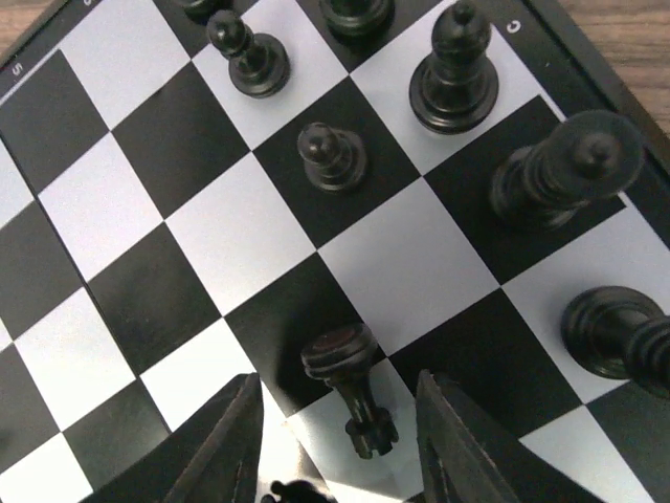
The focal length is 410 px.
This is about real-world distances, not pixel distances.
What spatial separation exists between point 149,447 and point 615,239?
5.15 inches

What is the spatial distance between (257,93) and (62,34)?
6.8cm

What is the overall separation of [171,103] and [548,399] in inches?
4.79

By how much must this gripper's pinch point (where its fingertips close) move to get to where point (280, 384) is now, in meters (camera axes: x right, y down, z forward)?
(-0.015, 0.000, 0.011)

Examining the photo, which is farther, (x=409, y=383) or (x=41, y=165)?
(x=41, y=165)

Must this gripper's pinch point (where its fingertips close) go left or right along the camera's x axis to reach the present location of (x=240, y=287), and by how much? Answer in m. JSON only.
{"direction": "left", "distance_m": 0.026}

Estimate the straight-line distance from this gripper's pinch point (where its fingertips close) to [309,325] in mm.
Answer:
20

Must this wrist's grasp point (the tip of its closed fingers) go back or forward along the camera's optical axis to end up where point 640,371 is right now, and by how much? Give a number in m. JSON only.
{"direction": "back", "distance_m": 0.030}

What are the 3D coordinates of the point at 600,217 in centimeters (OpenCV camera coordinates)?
(5.9, -0.7, 8.9)

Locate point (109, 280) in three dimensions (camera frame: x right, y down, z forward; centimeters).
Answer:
(-6.5, 0.8, 11.7)

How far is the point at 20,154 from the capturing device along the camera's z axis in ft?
0.408

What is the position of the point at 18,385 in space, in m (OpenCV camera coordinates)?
(-0.097, 0.041, 0.125)

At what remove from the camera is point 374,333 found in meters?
0.101

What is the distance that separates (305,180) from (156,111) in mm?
48

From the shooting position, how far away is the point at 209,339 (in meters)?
0.110

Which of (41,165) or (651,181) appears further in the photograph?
(41,165)

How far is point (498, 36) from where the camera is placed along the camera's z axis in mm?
94

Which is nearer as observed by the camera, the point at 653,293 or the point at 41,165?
the point at 653,293

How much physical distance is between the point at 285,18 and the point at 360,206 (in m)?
0.053

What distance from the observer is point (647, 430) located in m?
0.088

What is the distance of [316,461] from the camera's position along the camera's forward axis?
0.104m

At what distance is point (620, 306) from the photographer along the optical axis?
8.1cm

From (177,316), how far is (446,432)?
0.248 feet

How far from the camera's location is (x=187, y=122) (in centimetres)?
11.1

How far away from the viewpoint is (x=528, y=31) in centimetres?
9.2
